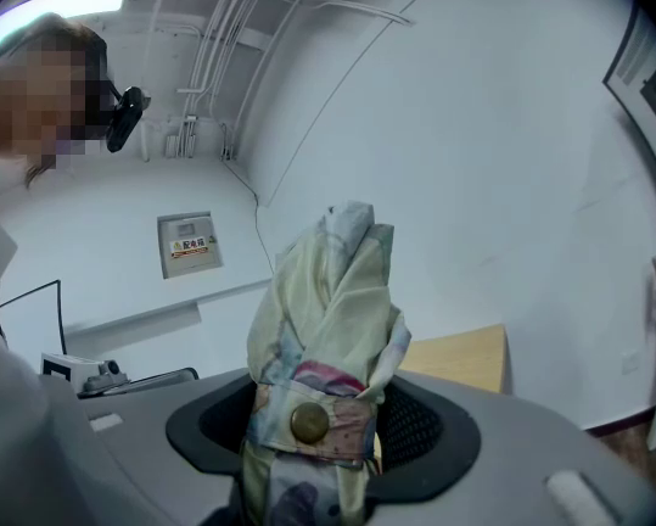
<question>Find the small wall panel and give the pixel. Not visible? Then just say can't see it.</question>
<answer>(186, 245)</answer>
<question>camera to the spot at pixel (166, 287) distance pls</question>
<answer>1010 mm</answer>
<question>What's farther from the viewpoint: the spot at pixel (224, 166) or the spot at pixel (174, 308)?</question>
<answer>the spot at pixel (224, 166)</answer>
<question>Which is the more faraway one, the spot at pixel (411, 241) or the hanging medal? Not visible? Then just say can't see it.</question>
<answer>can't see it</answer>
